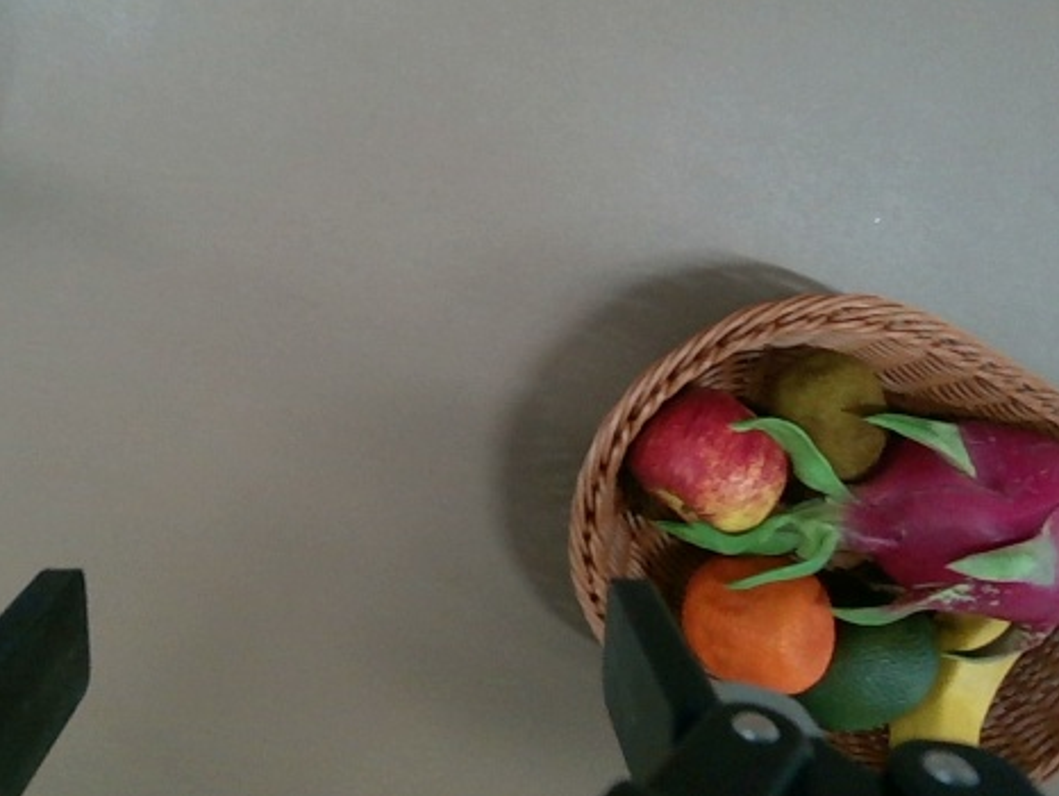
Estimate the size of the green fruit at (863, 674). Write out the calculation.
Actual size ≈ 6.2 cm
Opposite edges: (821, 678), (939, 667)
Size in pixels = sqrt((939 - 821)^2 + (678 - 667)^2) = 119 px
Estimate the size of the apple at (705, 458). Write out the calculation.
Actual size ≈ 7.0 cm
Opposite edges: (659, 412), (765, 518)
Size in pixels = sqrt((765 - 659)^2 + (518 - 412)^2) = 150 px
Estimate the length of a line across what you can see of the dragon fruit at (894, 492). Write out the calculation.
Actual size ≈ 10.2 cm
Opposite edges: (890, 618), (898, 414)
Size in pixels = sqrt((898 - 890)^2 + (618 - 414)^2) = 204 px
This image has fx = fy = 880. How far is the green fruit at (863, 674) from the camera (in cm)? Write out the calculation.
Distance = focal length * actual size / size in pixels = 880 * 6.2 / 119 = 45.8 cm
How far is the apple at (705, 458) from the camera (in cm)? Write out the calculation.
Distance = focal length * actual size / size in pixels = 880 * 7.0 / 150 = 41.1 cm
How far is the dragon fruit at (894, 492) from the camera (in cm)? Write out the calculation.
Distance = focal length * actual size / size in pixels = 880 * 10.2 / 204 = 44.0 cm
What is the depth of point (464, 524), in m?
0.510
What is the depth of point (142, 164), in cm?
46.3
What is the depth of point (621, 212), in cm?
47.3
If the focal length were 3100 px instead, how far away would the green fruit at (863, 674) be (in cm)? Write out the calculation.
Distance = focal length * actual size / size in pixels = 3100 * 6.2 / 119 = 161.5 cm
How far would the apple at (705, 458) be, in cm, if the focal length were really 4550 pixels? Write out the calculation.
Distance = focal length * actual size / size in pixels = 4550 * 7.0 / 150 = 212.3 cm
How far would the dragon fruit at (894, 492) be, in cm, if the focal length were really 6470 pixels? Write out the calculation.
Distance = focal length * actual size / size in pixels = 6470 * 10.2 / 204 = 323.5 cm
